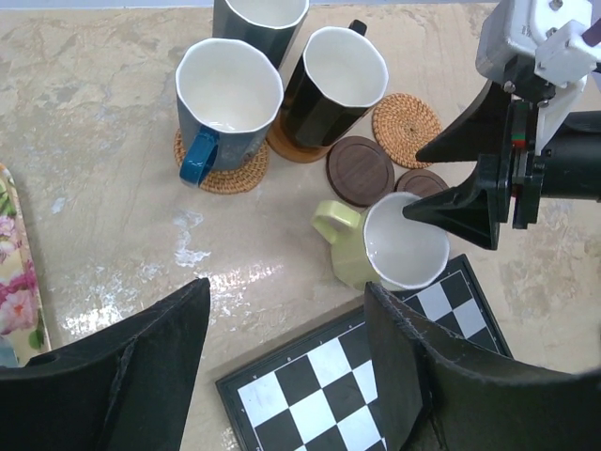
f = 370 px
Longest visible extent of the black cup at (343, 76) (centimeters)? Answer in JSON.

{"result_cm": 11.2}

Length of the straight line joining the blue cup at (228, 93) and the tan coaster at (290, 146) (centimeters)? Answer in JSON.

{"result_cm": 12.4}

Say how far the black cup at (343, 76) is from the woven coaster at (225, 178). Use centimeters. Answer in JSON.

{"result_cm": 15.4}

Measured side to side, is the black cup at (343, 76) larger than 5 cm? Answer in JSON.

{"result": true}

